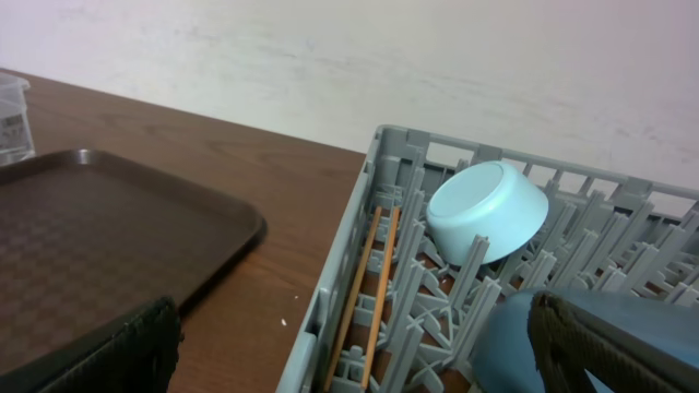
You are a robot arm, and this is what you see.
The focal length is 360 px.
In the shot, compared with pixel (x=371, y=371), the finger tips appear higher.
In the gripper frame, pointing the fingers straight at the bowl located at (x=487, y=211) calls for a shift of 4.8 inches to the right and 2.7 inches down.
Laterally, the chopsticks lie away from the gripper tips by 1.1 inches to the right.
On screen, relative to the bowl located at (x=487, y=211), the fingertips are lower.
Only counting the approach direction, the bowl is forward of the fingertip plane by 7.9 inches.
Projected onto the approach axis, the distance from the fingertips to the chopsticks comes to 6.8 inches.
